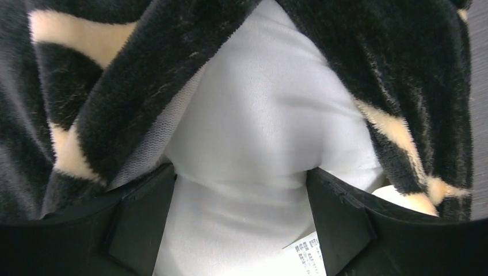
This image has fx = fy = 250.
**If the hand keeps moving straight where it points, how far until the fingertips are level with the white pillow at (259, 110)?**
1.5 cm

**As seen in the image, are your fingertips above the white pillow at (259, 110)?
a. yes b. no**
b

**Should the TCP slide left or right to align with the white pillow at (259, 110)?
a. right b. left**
a

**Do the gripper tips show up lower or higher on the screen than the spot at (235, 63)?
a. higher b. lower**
b

